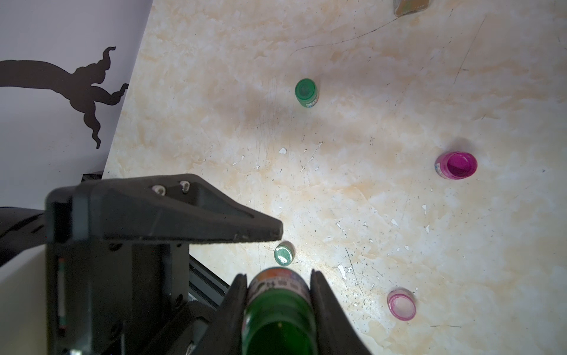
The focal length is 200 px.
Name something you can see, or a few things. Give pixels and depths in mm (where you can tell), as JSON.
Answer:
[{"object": "table", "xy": [368, 123], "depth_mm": 307}, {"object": "open green paint jar", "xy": [278, 309]}]

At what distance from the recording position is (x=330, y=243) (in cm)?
32.0

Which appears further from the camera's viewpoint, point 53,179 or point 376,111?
point 53,179

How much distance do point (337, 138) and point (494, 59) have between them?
214 mm

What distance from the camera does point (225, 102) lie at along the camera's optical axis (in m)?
0.40

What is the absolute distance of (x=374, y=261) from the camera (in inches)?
11.70

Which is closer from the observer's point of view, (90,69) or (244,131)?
(244,131)

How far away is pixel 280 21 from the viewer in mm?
362

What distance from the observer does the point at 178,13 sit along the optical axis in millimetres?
448

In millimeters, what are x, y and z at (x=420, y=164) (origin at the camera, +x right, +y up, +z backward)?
(204, 8, -282)

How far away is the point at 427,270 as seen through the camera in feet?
0.90

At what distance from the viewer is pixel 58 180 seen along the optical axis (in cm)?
50.9

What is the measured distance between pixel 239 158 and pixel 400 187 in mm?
273

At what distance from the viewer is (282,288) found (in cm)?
8.4

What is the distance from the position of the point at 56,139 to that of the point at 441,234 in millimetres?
793

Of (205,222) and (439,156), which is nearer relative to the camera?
(205,222)

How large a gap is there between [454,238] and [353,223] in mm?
126

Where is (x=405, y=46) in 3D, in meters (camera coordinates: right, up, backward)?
(0.192, 0.170, -0.293)
